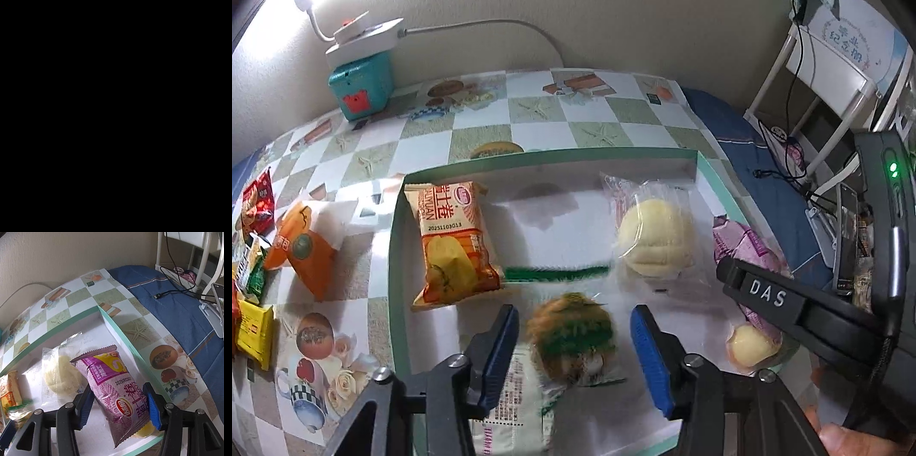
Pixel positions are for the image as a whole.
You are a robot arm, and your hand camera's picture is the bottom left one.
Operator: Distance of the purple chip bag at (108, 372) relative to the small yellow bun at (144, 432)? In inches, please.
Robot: 3.1
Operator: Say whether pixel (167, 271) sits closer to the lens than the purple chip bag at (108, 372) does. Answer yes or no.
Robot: No.
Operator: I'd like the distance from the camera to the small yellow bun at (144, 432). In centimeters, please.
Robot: 8.9
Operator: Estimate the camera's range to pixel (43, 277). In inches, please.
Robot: 10.8
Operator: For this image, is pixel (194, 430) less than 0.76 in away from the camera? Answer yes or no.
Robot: No.
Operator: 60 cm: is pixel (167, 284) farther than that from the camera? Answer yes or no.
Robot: No.
